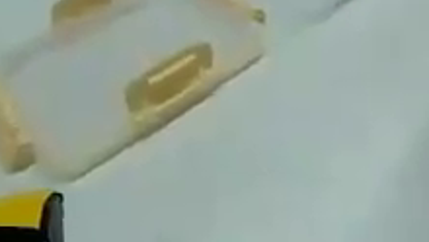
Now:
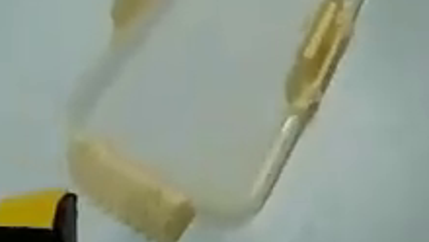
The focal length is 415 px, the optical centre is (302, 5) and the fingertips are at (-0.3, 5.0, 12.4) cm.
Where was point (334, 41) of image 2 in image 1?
[189, 85]
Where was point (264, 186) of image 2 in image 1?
[89, 163]
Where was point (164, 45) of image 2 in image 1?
[82, 47]
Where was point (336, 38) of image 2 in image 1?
[192, 83]
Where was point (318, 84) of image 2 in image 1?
[161, 110]
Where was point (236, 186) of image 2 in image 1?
[72, 155]
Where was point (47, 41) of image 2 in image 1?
[9, 16]
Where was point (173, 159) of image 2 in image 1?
[42, 120]
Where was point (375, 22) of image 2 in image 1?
[247, 88]
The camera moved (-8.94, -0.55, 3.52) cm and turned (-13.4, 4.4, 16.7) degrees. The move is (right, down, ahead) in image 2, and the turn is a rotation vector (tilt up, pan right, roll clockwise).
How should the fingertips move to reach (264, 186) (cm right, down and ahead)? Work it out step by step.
Match in image 1: (89, 163)
Lens distortion: too large to triangulate
Depth by eye ≈ 16.3 cm
Right of the camera ≈ -1.6 cm
Down from the camera ≈ 7.6 cm
Offset = (right, down, depth) − fingertips = (-1.6, 7.6, 16.3) − (-0.3, 5.0, 12.4) = (-1.3, 2.6, 3.9) cm
Between the fingers? no
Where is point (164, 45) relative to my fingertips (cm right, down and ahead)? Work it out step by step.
Match in image 1: (82, 47)
Lens distortion: too large to triangulate
Depth by eye ≈ 21.7 cm
Right of the camera ≈ -7.5 cm
Down from the camera ≈ 2.2 cm
Offset = (right, down, depth) − fingertips = (-7.5, 2.2, 21.7) − (-0.3, 5.0, 12.4) = (-7.2, -2.8, 9.3) cm
Between the fingers? no
